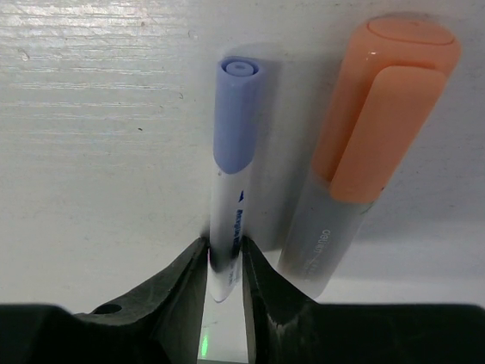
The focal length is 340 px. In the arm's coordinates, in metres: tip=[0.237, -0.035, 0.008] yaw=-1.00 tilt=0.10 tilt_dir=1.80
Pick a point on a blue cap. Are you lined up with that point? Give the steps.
Blue cap: at (241, 77)
Spot straight below the gripper: (223, 246)
Gap right in the image ≈ 0.008 m
Gap up in the image ≈ 0.083 m
Image right, in the arm's axes = (cos(yaw), sin(yaw)) = (cos(-1.00), sin(-1.00)) = (0.540, -0.841)
Image up, in the arm's axes = (-sin(yaw), cos(yaw)) = (0.841, 0.540)
Move = gap right × image right + gap up × image up = 0.008 × (0.540, -0.841) + 0.083 × (0.841, 0.540) = (0.074, 0.038) m
New position = tip + move = (0.237, -0.035) + (0.074, 0.038) = (0.311, 0.003) m
Length of the move = √(0.074² + 0.038²) = 0.083 m
Lined up (within 0.02 m)? 0.083 ≥ 0.02, so no
